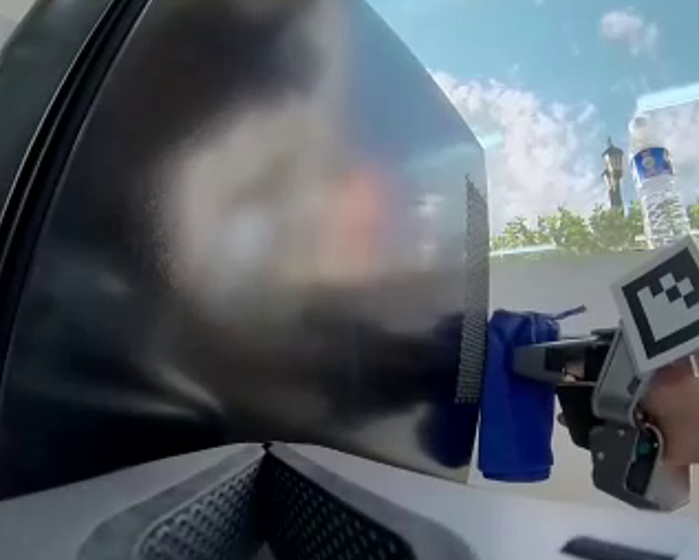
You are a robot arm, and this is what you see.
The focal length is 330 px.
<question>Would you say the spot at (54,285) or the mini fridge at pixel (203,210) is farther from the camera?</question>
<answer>the mini fridge at pixel (203,210)</answer>
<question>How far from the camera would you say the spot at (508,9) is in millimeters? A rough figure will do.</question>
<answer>1141 mm</answer>
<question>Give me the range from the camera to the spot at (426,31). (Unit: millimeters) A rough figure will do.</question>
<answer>1337 mm</answer>
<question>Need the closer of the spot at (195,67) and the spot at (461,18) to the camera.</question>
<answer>the spot at (195,67)</answer>
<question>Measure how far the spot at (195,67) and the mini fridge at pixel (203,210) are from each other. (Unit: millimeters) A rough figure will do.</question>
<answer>61 mm</answer>
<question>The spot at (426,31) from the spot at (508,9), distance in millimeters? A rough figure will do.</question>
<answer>365 mm</answer>
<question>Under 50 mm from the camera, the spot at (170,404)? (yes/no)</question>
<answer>no</answer>
